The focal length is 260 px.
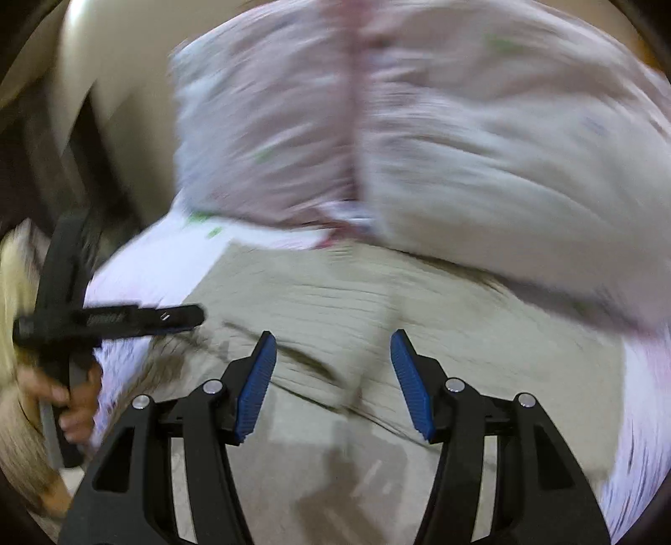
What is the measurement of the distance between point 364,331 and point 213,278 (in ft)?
0.614

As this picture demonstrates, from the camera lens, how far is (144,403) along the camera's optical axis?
6.0 centimetres

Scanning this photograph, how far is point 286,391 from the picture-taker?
190mm

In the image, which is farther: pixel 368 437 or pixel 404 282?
pixel 404 282

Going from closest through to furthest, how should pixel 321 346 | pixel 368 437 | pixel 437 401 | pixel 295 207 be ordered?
pixel 437 401 → pixel 368 437 → pixel 321 346 → pixel 295 207

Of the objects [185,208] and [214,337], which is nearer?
[214,337]

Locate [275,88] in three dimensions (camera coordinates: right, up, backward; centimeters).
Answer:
(-7.8, 25.2, -27.3)

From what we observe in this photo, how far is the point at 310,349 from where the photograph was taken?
20.2 centimetres

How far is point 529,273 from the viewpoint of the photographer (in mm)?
218

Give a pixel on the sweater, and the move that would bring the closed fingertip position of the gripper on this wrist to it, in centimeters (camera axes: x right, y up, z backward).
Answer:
[376,302], offset (3.4, 1.5, -8.0)

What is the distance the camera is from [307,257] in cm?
31.7

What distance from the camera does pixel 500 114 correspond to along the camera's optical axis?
0.532ft

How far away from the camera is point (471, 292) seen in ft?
0.832

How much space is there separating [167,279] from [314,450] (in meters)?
0.344

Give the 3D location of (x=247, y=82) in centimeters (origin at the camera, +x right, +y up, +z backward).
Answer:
(-12.5, 28.0, -28.0)

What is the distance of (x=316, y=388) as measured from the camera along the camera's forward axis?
0.608ft

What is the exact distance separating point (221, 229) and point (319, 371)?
1.119 ft

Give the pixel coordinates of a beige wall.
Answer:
(118, 84)

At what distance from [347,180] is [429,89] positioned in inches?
6.85
